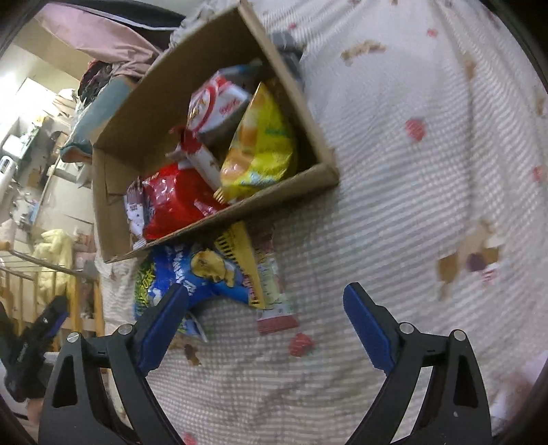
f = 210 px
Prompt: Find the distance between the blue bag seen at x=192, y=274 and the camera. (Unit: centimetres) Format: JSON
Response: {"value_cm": 16.2}

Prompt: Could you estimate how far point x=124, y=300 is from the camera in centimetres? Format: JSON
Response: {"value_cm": 27.7}

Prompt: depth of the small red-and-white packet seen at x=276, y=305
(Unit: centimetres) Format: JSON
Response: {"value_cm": 16.8}

